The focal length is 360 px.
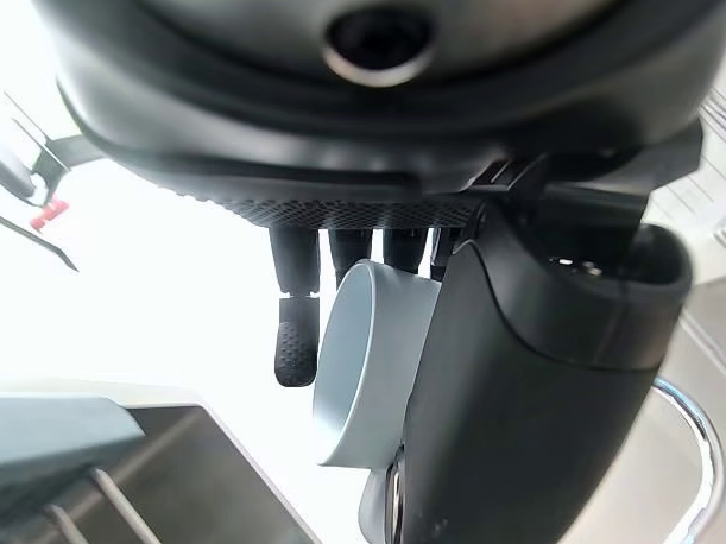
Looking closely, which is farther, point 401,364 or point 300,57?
point 401,364

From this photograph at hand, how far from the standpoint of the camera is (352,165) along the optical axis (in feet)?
0.18

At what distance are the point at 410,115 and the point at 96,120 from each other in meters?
0.04

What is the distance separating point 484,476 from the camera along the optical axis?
0.217 ft

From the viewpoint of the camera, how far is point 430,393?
0.07 m

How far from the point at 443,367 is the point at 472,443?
14 mm

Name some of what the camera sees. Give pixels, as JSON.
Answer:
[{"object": "mug", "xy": [371, 372]}]

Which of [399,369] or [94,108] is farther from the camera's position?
[399,369]

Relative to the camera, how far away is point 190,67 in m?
0.05

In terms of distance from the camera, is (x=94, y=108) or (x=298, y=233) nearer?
(x=94, y=108)

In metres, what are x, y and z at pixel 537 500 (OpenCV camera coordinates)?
(0.032, 0.042, 0.063)

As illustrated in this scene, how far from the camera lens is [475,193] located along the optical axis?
0.07 m

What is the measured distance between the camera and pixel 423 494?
76 millimetres

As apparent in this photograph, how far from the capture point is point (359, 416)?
10.8cm

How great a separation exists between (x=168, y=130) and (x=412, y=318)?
0.08m

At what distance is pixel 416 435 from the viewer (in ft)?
0.27

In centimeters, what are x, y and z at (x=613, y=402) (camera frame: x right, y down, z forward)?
(3.9, 2.0, 5.3)
